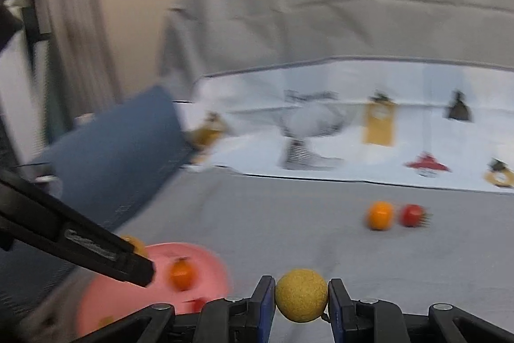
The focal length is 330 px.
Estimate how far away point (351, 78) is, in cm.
62.2
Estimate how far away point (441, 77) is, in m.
0.597
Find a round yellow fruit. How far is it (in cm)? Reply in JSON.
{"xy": [301, 294], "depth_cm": 13.1}
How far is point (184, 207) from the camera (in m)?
0.542
